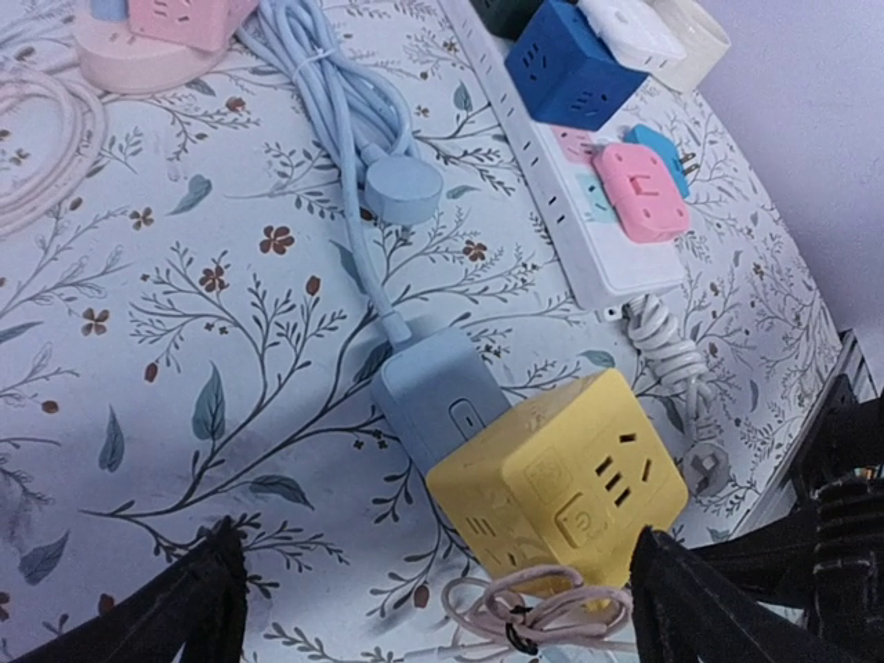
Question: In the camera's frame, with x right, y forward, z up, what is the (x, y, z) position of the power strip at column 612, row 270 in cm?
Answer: (9.6, 24.5, 3.0)

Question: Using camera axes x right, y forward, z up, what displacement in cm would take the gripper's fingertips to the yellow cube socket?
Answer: (3.4, 3.2, 0.6)

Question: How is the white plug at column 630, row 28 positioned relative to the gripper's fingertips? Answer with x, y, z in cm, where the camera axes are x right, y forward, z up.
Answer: (11.1, 12.6, 22.3)

